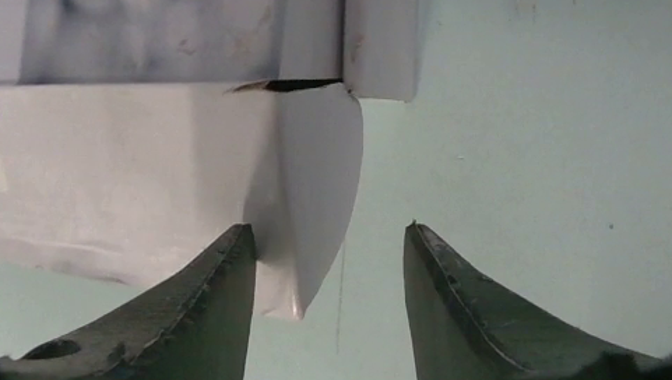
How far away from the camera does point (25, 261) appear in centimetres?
17.8

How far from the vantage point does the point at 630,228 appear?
20.0 centimetres

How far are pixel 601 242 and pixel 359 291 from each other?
0.092 metres

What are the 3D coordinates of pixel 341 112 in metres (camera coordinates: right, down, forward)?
(0.001, -0.022, 0.167)

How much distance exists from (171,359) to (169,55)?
0.094m

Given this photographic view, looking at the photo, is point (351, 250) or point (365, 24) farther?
point (351, 250)

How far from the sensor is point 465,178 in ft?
0.725

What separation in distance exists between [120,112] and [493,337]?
0.364ft

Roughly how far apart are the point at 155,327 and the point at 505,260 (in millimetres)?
160

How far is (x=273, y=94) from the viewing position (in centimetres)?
13.3

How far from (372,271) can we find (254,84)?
122 mm

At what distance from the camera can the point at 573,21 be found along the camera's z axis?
0.659ft

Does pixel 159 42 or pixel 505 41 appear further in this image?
pixel 505 41

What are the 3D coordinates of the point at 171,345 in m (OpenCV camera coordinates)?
(-0.021, 0.020, 0.077)

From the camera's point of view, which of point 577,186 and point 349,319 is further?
point 349,319

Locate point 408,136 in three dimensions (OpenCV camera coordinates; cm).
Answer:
(2.7, -2.1, 22.8)

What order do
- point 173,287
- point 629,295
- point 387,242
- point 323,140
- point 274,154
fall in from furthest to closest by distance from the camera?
point 387,242 > point 629,295 > point 323,140 > point 274,154 > point 173,287

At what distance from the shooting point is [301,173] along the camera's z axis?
0.475ft

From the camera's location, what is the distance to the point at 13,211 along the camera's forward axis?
176mm

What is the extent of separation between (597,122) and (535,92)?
0.074ft

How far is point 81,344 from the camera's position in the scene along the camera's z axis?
0.077 m

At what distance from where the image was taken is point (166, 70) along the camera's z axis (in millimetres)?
147

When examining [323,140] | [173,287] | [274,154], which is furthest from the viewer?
[323,140]
